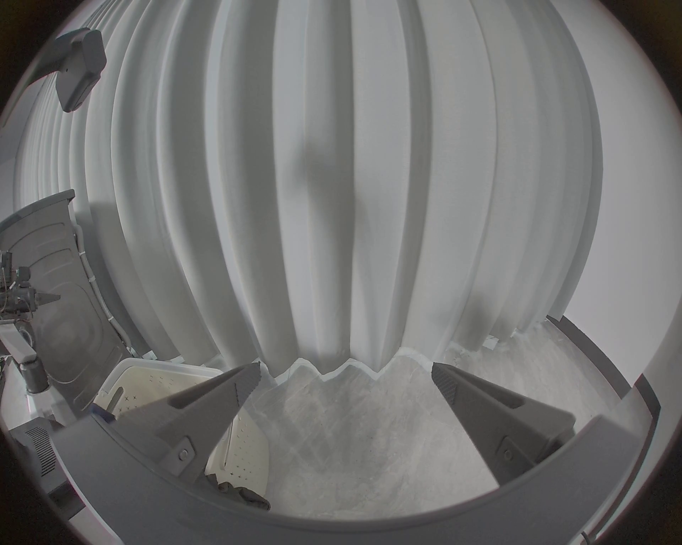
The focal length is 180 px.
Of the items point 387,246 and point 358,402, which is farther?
point 358,402

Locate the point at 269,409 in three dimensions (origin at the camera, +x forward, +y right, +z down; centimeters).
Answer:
(53.3, -25.4, 48.4)

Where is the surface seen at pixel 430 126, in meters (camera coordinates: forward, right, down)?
(0.391, 0.243, -0.398)

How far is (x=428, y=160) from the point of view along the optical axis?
43.4cm

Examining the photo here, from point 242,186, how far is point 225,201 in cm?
5.3

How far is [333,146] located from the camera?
0.369 meters

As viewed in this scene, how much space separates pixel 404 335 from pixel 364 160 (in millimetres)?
646

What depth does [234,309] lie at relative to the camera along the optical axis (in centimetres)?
57.8

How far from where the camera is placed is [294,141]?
35.7 centimetres

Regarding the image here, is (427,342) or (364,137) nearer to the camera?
(364,137)

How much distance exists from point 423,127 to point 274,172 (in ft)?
1.303

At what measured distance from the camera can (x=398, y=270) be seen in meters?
0.472

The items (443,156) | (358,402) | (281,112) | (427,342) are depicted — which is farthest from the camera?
(427,342)

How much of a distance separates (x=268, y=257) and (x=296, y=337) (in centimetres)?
34.3

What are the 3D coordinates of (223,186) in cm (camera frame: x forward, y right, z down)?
(34.7, -26.4, -19.3)

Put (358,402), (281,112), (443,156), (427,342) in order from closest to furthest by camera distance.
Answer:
(281,112) → (443,156) → (358,402) → (427,342)

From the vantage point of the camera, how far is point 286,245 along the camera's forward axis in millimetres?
500

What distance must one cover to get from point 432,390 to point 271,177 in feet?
2.880

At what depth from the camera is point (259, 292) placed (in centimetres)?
49.2

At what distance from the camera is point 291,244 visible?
48.5cm

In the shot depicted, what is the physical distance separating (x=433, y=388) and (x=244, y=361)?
75.0cm

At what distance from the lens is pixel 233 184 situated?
0.357 metres

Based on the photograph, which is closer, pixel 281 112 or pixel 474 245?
pixel 281 112
